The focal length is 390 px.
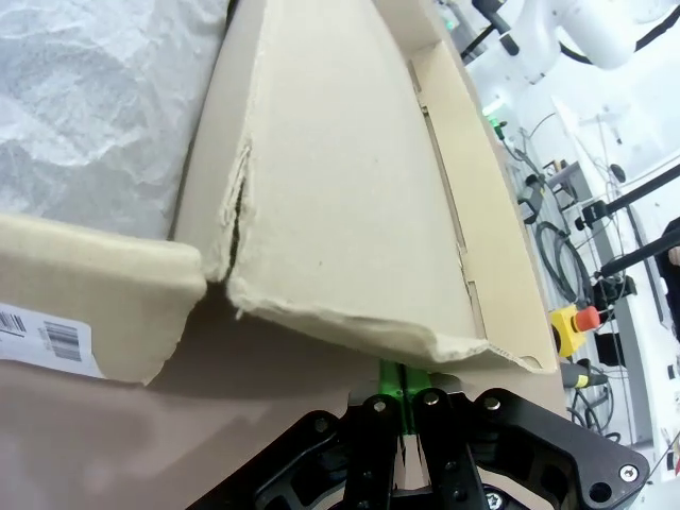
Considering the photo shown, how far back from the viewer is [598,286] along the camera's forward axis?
31.45 inches

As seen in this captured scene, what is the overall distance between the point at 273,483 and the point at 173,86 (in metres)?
0.14

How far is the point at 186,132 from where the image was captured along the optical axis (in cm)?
13.9

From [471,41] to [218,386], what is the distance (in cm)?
373.7

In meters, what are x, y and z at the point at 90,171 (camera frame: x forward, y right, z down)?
(0.087, -0.068, -0.024)

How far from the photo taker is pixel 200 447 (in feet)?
0.48

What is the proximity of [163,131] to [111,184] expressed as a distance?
3.4cm

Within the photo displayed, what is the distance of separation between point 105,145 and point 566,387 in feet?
2.17

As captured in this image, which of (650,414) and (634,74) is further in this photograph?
(634,74)

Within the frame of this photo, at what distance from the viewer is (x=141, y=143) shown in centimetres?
10.7

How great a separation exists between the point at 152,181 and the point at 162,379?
8.6 cm

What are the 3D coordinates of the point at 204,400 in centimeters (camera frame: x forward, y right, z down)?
(15.6, -6.1, 6.1)

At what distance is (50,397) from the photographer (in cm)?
11.7

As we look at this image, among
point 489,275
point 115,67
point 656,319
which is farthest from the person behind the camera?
point 656,319

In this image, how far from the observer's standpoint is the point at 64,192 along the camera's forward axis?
0.08m

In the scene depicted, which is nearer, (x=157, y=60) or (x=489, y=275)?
(x=157, y=60)

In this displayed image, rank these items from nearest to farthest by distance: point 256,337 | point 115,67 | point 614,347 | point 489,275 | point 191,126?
point 115,67 < point 191,126 < point 256,337 < point 489,275 < point 614,347

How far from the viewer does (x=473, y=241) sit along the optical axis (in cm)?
26.0

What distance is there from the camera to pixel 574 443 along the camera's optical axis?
0.07 meters

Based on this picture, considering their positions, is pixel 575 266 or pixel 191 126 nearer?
pixel 191 126

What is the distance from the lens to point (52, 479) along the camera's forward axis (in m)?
0.10

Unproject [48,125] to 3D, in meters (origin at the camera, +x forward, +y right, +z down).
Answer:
(0.073, -0.074, -0.034)

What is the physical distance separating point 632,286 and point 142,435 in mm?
988
